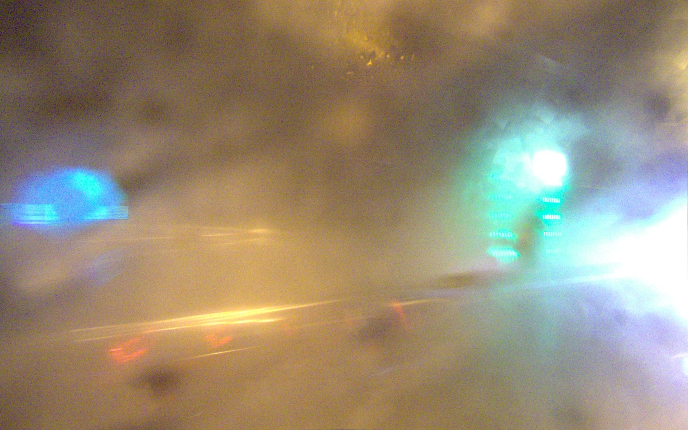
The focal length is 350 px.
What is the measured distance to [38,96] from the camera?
4.74 meters

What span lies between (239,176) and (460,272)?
5668 mm

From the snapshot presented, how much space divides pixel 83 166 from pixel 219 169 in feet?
6.15

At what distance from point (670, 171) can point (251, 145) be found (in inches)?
711

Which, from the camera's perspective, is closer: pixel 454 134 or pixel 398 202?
pixel 398 202

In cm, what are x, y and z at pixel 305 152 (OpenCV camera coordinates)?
(-79, -121, 677)

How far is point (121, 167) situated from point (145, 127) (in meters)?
0.68

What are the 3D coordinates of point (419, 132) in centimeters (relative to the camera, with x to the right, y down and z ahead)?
(166, -187, 807)

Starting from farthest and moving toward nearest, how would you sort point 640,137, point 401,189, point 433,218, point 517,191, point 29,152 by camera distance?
1. point 640,137
2. point 517,191
3. point 433,218
4. point 401,189
5. point 29,152

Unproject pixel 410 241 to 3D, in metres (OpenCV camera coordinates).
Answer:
(1.45, 0.53, 8.03)

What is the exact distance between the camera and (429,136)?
824cm

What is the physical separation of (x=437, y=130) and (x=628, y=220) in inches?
418

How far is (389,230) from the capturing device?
7.80 meters

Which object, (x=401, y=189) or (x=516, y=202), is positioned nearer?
(x=401, y=189)

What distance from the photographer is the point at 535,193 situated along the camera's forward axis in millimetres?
10554

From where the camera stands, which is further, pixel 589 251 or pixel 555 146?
pixel 589 251

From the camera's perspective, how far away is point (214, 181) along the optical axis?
5951 mm

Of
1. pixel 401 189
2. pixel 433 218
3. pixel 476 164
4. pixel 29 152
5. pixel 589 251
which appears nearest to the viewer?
pixel 29 152

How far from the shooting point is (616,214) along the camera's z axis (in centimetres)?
1321

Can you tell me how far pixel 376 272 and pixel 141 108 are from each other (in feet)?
16.0

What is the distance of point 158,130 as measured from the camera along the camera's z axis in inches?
218

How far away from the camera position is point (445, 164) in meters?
8.70

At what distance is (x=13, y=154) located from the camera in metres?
4.68
